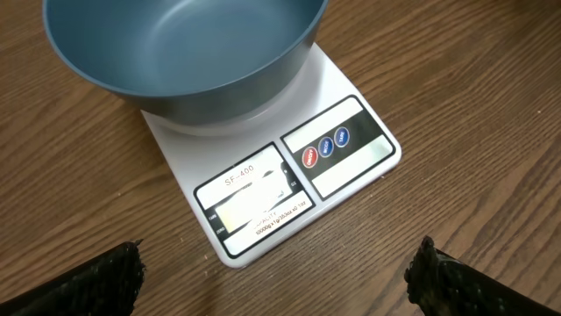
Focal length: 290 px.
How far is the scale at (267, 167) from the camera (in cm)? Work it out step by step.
Real size ≈ 15.0 cm
Opposite edges: (184, 194), (361, 95)
Size in the image = √((361 - 184)² + (194 - 95)²) = 203 px
Depth = focal length × real size / size in the image = 290 × 15.0 / 203 = 21.4 cm
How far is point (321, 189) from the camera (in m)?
0.201
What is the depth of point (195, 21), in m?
0.235
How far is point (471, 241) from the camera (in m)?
0.197
